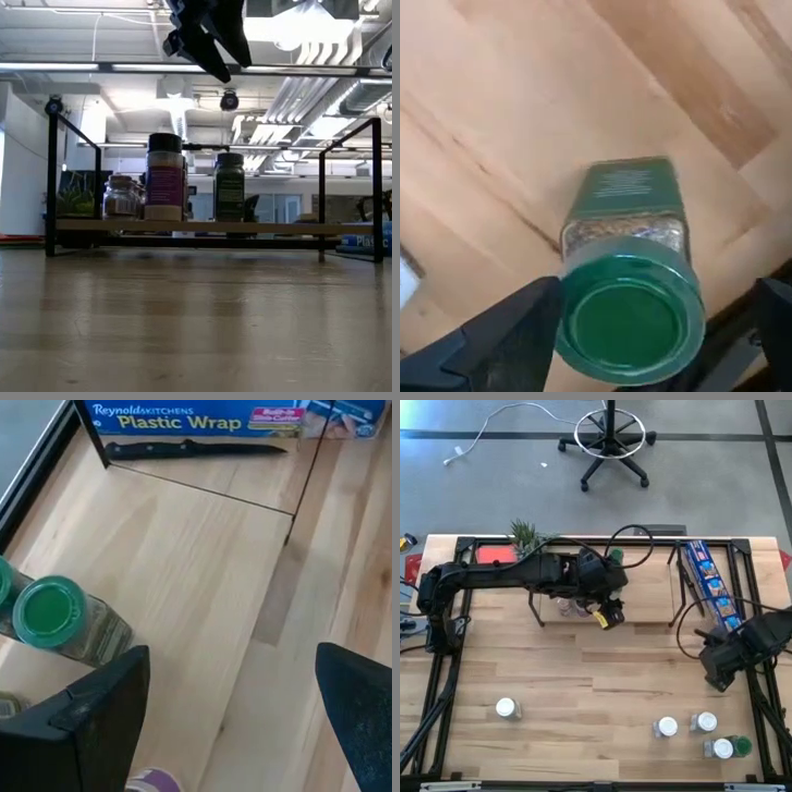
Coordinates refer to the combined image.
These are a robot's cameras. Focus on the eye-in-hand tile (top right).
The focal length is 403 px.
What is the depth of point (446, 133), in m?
0.191
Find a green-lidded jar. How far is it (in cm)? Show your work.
Pixel: (625, 298)
Opposite edges: (561, 271), (693, 271)
Span in the image = 693 - 561 = 132 px
Actual span ≈ 3.7 cm
Depth = focal length · actual span / span in the image = 403 · 3.7 / 132 = 11.3 cm
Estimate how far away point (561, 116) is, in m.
0.190
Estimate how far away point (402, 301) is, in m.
0.205
